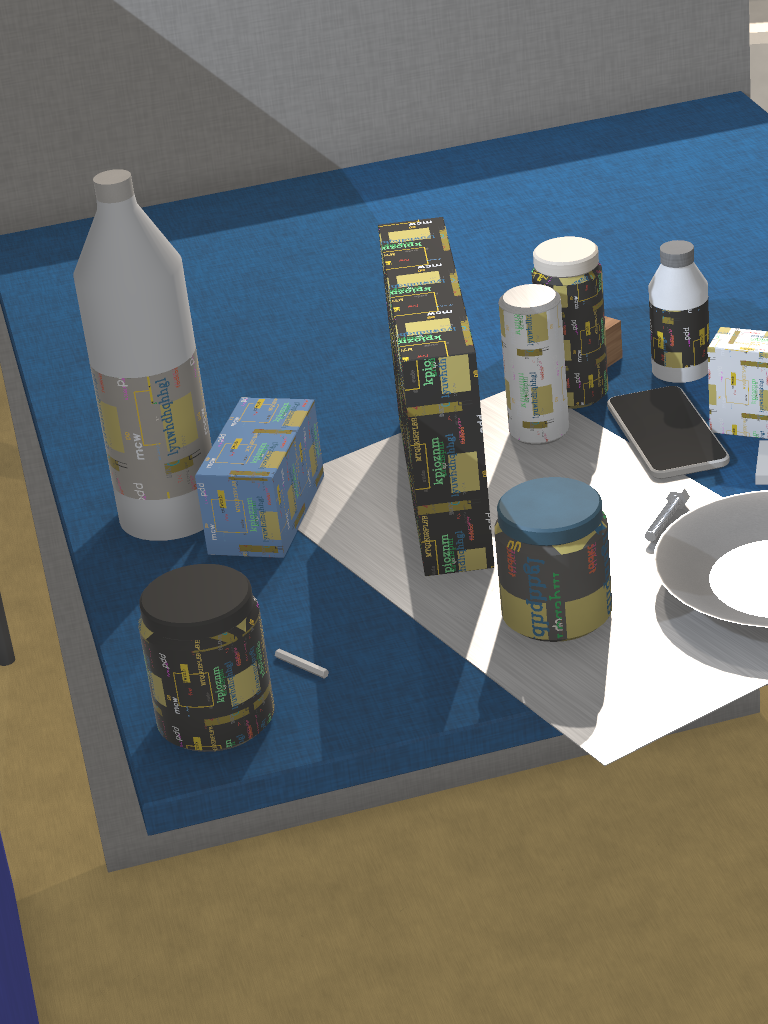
Between the bottle seen at (679, 315) and the box seen at (437, 397), the one more in the foreground is the box.
Comparing point (286, 873) and point (727, 552), the more distant object is point (286, 873).
Comparing point (411, 370) with point (246, 813), the nearer to the camera is point (411, 370).
Taking depth into account, the bottle seen at (679, 315) and the box seen at (437, 397) are 37 centimeters apart.
A straight line from point (727, 552) to point (411, 370) would be 30 centimeters long.
Seen from the camera, point (656, 447) lies at a depth of 191 centimeters.
The depth of point (679, 640) is 168 centimeters.
